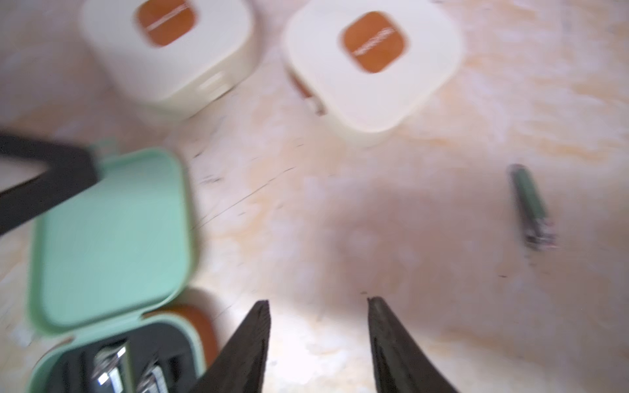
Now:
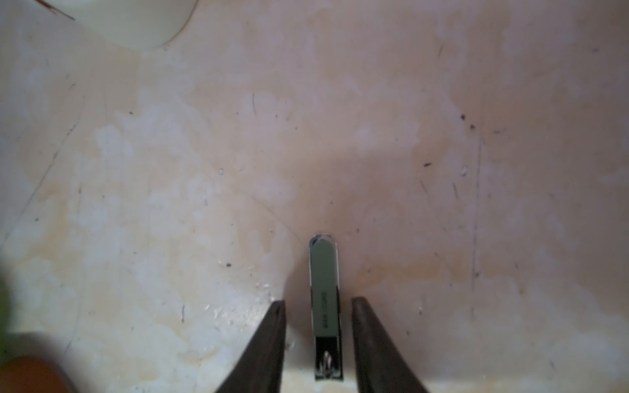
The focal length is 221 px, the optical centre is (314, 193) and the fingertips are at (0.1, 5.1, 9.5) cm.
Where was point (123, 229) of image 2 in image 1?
[300, 243]
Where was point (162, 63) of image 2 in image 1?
[361, 156]
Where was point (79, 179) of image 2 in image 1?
[282, 200]
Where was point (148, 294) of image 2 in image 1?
[300, 293]
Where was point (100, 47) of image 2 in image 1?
[325, 132]
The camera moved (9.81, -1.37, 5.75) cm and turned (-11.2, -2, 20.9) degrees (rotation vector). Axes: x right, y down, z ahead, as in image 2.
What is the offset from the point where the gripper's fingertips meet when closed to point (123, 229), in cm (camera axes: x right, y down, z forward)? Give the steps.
Same point in image 1: (300, 243)
Lens distortion: small
Without the rotation = (300, 243) rotated by (11.2, 2, -20.9) degrees = (318, 200)
Parallax in x = 318 - 123 = 195 px
Pixels from centre = 318 - 314 = 4 px
Depth = (focal length × move right - pixels from centre × move ahead) / parallax = (221 × 9.81 - 4 × 5.75) / 195 = (2168.01 - 23) / 195 = 2145.01 / 195 = 11.0 cm
Right of the camera = (x - centre x) × depth / focal length = (123 - 314) × 11.0 / 221 = -9.5 cm
Down from the camera = (y - centre y) × depth / focal length = (229 - 193) × 11.0 / 221 = 1.8 cm
From the fingertips = (right, down, depth) - fingertips = (-9.5, 1.8, 11.0) - (0.1, 5.1, 9.5) = (-9.6, -3.3, 1.5) cm
Would the fingertips close on that exact spot? no
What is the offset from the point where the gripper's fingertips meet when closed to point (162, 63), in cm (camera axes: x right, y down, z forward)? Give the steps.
Same point in image 1: (361, 156)
Lens distortion: small
Without the rotation = (361, 156) rotated by (11.2, 2, -20.9) degrees = (346, 93)
Parallax in x = 346 - 162 = 184 px
Pixels from centre = 346 - 314 = 32 px
Depth = (focal length × move right - pixels from centre × move ahead) / parallax = (221 × 9.81 - 32 × 5.75) / 184 = (2168.01 - 184) / 184 = 1984.01 / 184 = 10.8 cm
Right of the camera ≈ -7.5 cm
Down from the camera ≈ -6.0 cm
From the fingertips = (right, down, depth) - fingertips = (-7.5, -6.0, 10.8) - (0.1, 5.1, 9.5) = (-7.6, -11.1, 1.3) cm
Would the fingertips close on that exact spot? no
